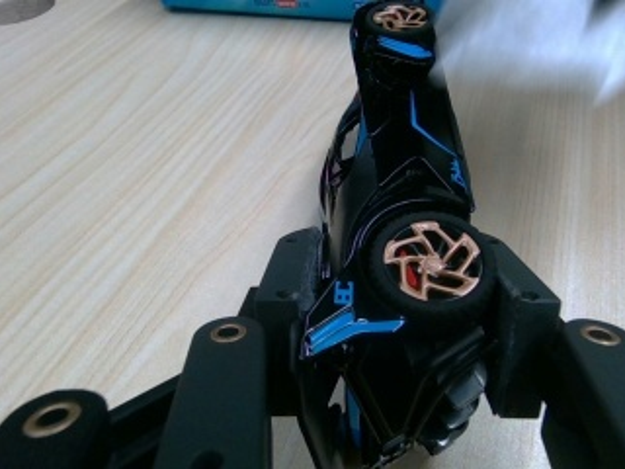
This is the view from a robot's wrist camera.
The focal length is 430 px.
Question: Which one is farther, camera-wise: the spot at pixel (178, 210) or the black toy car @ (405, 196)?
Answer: spot at pixel (178, 210)

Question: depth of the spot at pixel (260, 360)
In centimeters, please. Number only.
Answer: 6.4

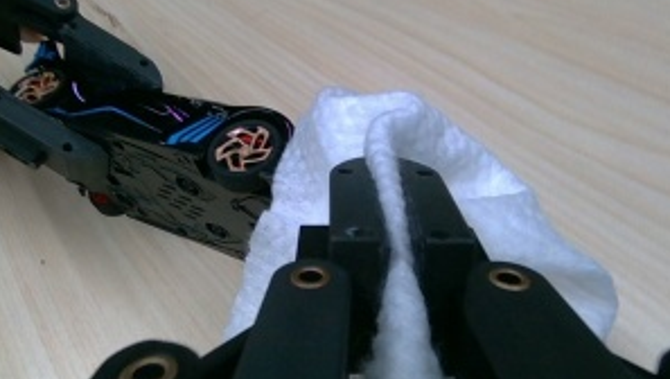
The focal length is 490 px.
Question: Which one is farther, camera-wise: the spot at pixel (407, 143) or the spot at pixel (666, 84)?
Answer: spot at pixel (666, 84)

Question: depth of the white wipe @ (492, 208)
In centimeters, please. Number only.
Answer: 11.7

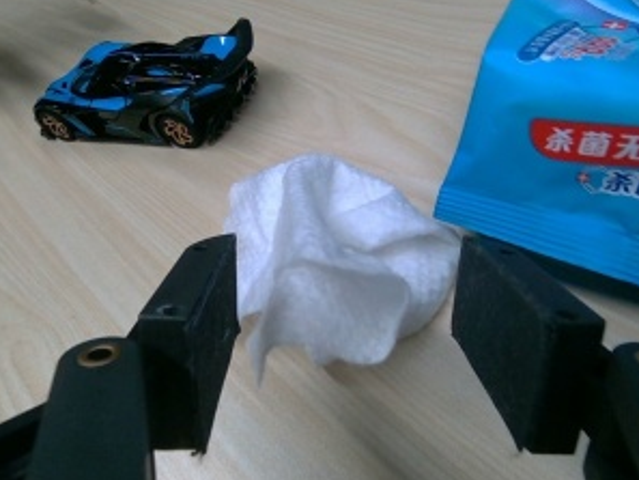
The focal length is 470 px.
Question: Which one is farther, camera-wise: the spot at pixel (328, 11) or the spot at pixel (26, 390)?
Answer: spot at pixel (328, 11)

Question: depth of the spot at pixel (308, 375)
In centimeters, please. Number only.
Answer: 15.1

